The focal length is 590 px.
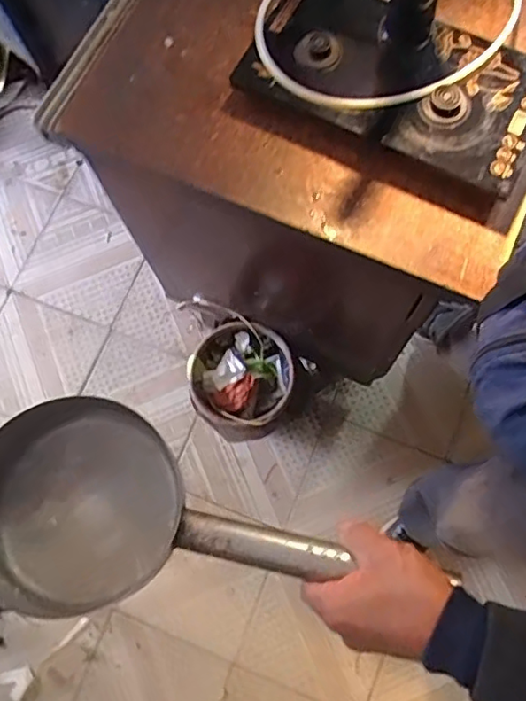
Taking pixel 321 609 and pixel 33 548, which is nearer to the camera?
pixel 321 609

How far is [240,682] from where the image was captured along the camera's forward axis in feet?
4.45

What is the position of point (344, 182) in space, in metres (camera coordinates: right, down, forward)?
(0.104, -0.214, 0.740)

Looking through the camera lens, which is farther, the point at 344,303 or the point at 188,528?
the point at 344,303

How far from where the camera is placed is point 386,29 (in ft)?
2.43

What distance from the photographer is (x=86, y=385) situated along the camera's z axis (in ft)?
5.12

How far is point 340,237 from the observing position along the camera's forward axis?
71.8 cm

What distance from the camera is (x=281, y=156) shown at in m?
0.75

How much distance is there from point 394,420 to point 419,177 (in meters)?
0.85

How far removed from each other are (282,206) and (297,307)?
605mm

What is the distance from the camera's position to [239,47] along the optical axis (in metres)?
0.80

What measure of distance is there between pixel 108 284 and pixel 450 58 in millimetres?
1156

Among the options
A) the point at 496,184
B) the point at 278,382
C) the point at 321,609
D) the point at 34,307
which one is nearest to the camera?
the point at 321,609

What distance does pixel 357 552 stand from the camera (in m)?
0.44

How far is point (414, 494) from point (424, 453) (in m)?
0.24

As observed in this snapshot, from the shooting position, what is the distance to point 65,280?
166.5 centimetres

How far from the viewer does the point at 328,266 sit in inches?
52.13

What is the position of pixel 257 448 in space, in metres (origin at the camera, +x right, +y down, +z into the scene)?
(-0.014, 0.245, 1.487)

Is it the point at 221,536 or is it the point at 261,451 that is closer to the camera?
the point at 221,536

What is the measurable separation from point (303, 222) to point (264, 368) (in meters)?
0.62

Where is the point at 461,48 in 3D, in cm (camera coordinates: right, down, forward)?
(25.3, -38.4, 73.2)

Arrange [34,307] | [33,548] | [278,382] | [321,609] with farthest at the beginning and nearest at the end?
[34,307]
[278,382]
[33,548]
[321,609]

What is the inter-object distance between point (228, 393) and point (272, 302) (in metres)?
0.23
